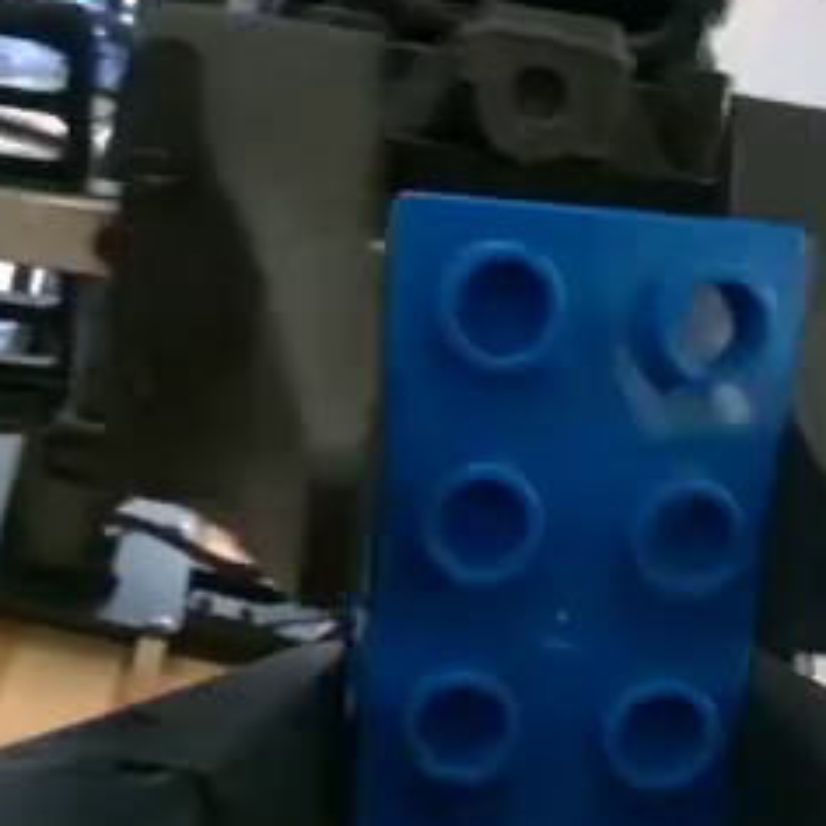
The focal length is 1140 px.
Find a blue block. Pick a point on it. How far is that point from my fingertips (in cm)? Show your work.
Where the fingertips would meet: pixel (530, 702), depth ~ 11.0 cm
Blue block: pixel (596, 323), depth ~ 8.7 cm
Ahead = object depth - fingertip depth = 8.7 - 11.0 = -2.3 cm
Right of the fingertips ~ 0.3 cm
Down from the fingertips ~ -3.3 cm
Total distance = sqrt(ahead**2 + right**2 + down**2) = sqrt((-2.3)**2 + 0.3**2 + (-3.3)**2) = 4.0 cm
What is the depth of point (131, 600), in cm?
51.8
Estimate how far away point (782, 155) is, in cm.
13.6
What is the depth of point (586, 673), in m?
0.09
